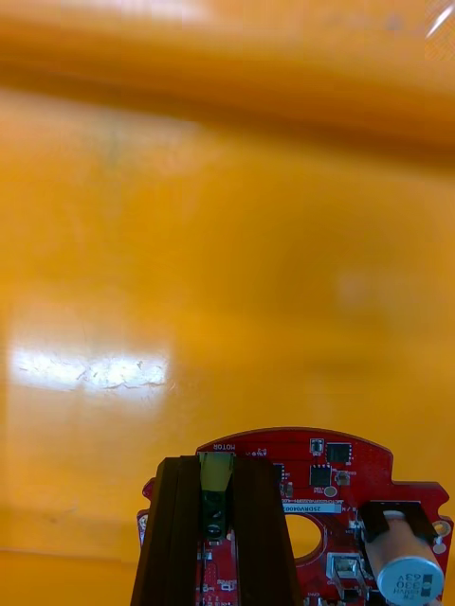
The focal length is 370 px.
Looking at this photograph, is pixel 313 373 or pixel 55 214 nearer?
pixel 55 214

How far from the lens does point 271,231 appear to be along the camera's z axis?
0.466 ft

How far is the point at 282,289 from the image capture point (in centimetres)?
15.2

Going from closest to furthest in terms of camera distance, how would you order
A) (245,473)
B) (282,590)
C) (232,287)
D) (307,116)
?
(282,590) → (245,473) → (307,116) → (232,287)

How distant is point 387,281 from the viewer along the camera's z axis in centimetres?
15.1

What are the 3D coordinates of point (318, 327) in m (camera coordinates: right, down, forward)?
(0.043, 0.014, 0.160)

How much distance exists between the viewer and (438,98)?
0.123m

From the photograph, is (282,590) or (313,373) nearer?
(282,590)

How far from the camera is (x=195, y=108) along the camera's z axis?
0.408 feet

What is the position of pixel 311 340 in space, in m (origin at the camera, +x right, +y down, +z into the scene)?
(0.041, 0.020, 0.162)

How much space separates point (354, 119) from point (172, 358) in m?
0.118

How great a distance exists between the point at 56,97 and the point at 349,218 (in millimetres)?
111

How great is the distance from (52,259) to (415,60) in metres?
0.146

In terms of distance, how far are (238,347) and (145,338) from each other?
4.1cm

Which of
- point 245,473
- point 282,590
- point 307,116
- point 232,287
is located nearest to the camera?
point 282,590

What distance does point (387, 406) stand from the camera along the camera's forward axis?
7.01 inches

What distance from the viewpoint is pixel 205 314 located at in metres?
0.157

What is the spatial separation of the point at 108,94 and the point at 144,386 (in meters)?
0.121

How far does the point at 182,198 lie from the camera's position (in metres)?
0.137

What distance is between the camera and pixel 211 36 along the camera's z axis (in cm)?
11.6

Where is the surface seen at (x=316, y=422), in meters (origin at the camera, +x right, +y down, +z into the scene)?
(0.048, 0.063, 0.182)

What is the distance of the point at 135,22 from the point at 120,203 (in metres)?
0.057

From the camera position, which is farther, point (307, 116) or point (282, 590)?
point (307, 116)
